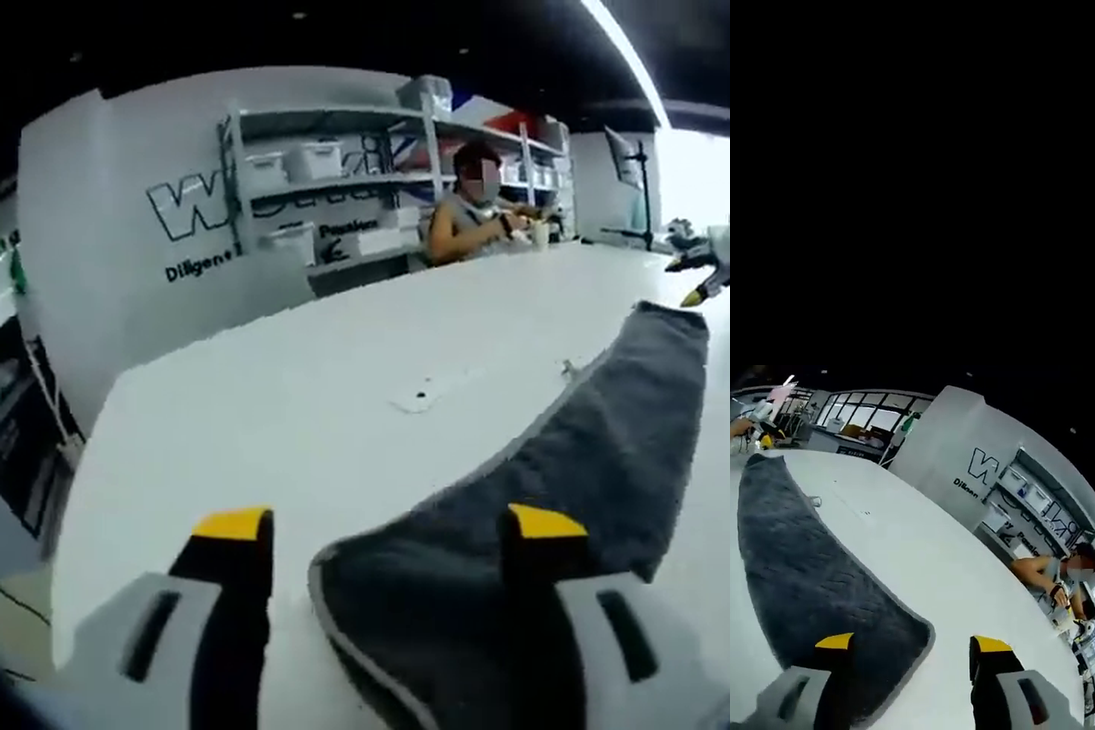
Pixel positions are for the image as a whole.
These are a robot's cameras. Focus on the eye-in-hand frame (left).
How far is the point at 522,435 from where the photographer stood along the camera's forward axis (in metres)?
0.26

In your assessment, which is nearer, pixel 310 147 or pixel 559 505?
pixel 559 505

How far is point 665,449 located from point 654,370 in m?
0.16

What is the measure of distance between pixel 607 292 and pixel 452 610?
792 millimetres

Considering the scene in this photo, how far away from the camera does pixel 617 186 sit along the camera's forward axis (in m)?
3.55

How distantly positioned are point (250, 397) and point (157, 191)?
2458mm

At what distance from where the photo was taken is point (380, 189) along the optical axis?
304.0 centimetres

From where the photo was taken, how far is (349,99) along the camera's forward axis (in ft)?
8.23

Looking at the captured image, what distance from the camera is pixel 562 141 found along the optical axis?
3.70 metres

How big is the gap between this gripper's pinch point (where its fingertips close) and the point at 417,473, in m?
0.14

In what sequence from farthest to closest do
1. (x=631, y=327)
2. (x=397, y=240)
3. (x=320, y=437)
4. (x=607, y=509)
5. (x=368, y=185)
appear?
(x=368, y=185) > (x=397, y=240) > (x=631, y=327) > (x=320, y=437) > (x=607, y=509)

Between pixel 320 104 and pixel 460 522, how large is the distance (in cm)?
351.0

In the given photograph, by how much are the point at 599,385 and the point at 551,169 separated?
551.0 centimetres

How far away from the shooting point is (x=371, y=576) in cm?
15.9

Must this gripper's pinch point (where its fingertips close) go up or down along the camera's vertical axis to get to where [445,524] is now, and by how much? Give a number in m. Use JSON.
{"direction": "down", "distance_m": 0.056}

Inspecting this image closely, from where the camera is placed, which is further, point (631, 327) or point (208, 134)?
point (208, 134)

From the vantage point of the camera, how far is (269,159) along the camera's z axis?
1.79 metres

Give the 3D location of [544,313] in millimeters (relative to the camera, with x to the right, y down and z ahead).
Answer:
(338, -98, 532)

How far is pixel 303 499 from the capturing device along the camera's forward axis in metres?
0.25

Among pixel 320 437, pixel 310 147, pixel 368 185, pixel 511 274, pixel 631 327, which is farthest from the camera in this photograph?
pixel 368 185

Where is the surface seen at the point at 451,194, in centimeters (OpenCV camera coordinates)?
(47.5, -100.2, 163.1)

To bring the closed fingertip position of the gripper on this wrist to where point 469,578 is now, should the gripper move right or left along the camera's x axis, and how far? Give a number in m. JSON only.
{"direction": "right", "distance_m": 0.044}

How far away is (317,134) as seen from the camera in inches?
94.92

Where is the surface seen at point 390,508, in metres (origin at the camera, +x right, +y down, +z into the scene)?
(0.017, 0.111, 0.230)

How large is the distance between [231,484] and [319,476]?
0.09m

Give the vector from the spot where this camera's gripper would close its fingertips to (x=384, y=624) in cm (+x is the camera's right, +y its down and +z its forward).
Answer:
(-0.7, 8.9, 0.7)

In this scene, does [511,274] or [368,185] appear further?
[368,185]
